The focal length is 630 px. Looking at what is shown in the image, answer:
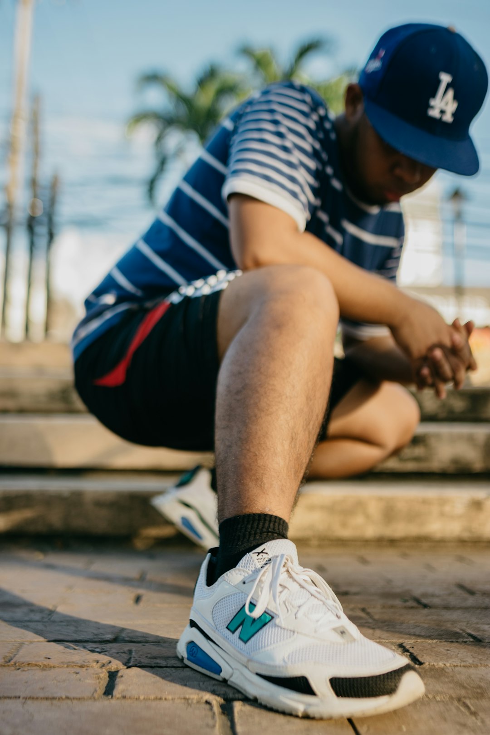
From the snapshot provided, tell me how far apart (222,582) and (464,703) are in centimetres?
40

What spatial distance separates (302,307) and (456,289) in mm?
19841

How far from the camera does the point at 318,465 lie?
2.11 metres

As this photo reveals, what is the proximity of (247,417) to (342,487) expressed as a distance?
1274mm

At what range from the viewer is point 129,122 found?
16547mm

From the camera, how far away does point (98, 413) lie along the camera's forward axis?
183 cm

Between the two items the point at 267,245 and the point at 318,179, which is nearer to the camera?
the point at 267,245

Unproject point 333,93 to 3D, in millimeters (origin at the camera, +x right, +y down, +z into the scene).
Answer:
(2074, -6436, 14719)

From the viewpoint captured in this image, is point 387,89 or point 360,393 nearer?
point 387,89

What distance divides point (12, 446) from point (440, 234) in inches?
1037

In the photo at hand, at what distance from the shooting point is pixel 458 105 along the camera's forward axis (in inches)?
65.0

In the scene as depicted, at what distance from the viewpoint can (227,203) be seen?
62.4 inches

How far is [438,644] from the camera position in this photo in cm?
115

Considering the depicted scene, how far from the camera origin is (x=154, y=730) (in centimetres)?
79

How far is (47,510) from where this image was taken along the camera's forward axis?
2.19 m

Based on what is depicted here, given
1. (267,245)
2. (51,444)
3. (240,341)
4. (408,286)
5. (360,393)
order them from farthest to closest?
(408,286)
(51,444)
(360,393)
(267,245)
(240,341)

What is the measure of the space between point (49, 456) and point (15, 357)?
301 centimetres

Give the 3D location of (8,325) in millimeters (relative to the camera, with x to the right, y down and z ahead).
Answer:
(-5358, -940, 14180)

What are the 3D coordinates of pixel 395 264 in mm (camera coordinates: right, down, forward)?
(535, -364, 2221)

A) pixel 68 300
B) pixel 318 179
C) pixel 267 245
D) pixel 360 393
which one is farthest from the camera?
pixel 68 300

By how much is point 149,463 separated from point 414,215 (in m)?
27.9

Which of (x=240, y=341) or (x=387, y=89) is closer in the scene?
(x=240, y=341)

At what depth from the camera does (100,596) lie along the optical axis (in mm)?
1463
